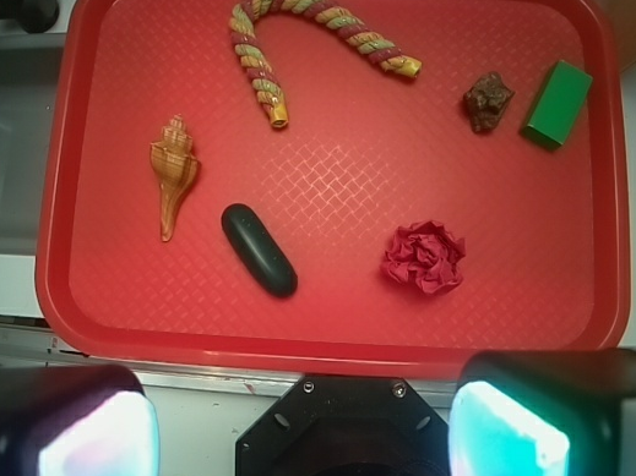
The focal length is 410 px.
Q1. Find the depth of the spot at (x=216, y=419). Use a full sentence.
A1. The spot at (x=216, y=419) appears at a camera distance of 276 mm.

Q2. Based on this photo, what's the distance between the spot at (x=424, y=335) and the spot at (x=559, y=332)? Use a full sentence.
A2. The spot at (x=424, y=335) and the spot at (x=559, y=332) sit about 96 mm from each other.

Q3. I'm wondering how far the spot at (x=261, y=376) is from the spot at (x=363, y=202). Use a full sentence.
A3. The 3D distance between the spot at (x=363, y=202) and the spot at (x=261, y=376) comes to 142 mm.

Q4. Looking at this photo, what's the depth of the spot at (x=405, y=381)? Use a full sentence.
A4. The spot at (x=405, y=381) appears at a camera distance of 266 mm.

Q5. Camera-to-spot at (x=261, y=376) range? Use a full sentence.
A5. The photo places the spot at (x=261, y=376) at a depth of 278 mm.

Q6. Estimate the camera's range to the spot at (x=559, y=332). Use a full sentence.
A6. The spot at (x=559, y=332) lies at roughly 285 mm from the camera.

